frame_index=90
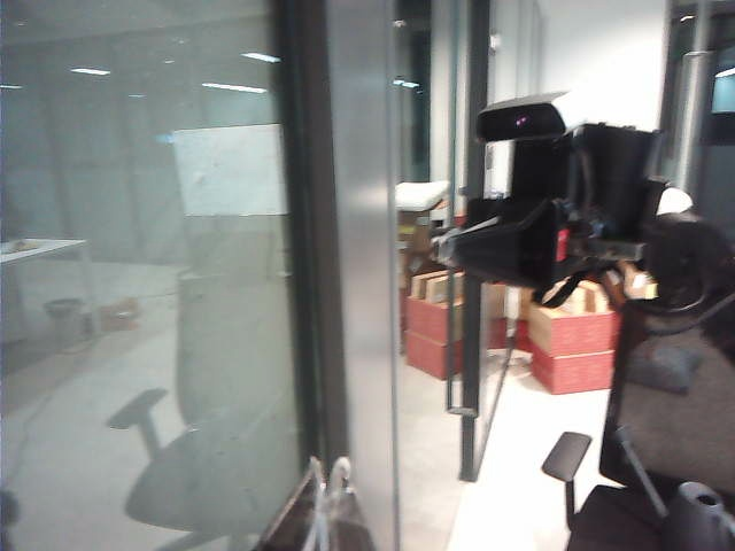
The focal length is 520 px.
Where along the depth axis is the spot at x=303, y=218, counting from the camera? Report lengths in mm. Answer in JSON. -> {"result_mm": 738}
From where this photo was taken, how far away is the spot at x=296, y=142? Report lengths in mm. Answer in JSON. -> {"result_mm": 716}
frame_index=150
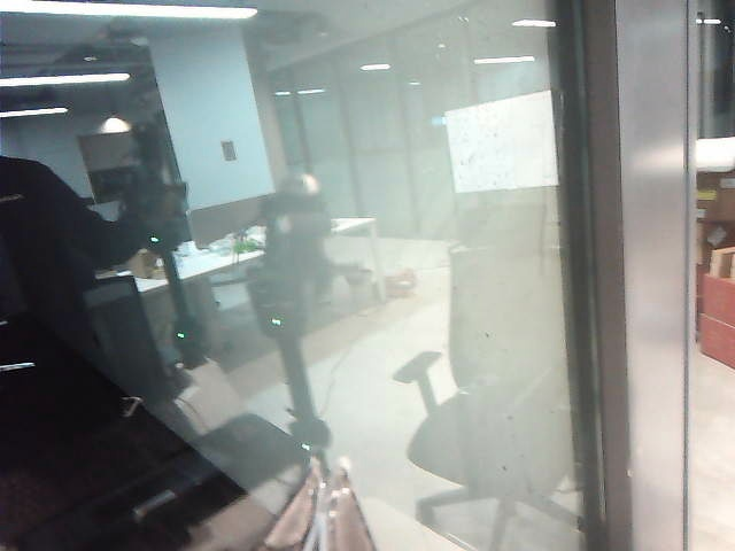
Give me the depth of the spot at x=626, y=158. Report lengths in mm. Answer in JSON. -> {"result_mm": 660}
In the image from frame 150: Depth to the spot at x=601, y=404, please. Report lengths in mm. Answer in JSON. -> {"result_mm": 783}
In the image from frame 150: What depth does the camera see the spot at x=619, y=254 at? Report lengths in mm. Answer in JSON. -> {"result_mm": 694}
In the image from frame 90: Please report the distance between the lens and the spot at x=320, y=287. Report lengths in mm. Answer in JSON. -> {"result_mm": 763}
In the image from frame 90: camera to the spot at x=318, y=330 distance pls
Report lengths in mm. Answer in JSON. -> {"result_mm": 783}
